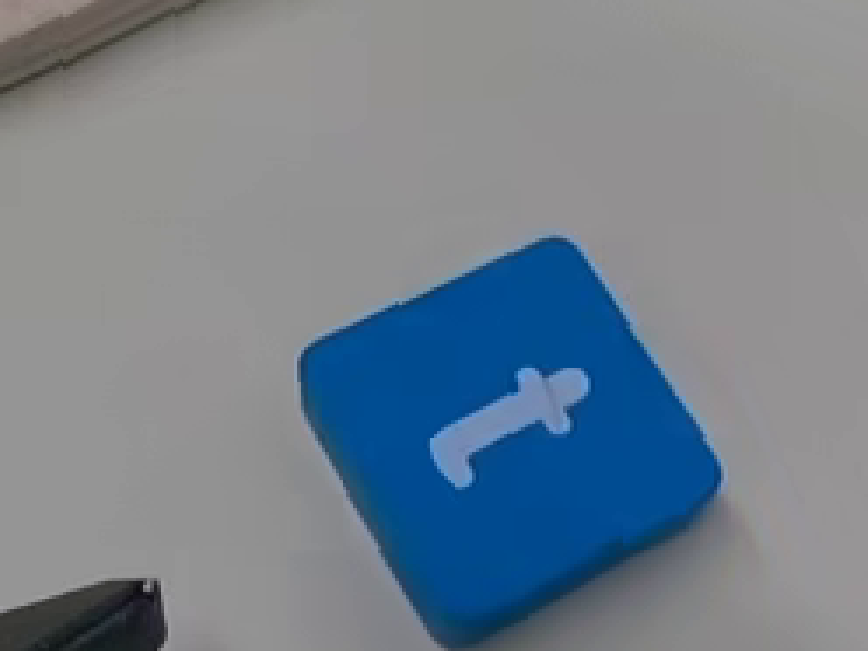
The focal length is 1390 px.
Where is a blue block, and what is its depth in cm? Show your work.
Pixel: (516, 449)
Edge pixels: (360, 512), (647, 351)
Apparent size = √((647 - 360)² + (512 - 351)²) = 329 px
Real size ≈ 3.0 cm
Depth = focal length · real size / apparent size = 1390 · 3.0 / 329 = 12.7 cm
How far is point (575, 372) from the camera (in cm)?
12.6
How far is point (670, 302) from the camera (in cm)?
14.5
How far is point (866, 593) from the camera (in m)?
0.135
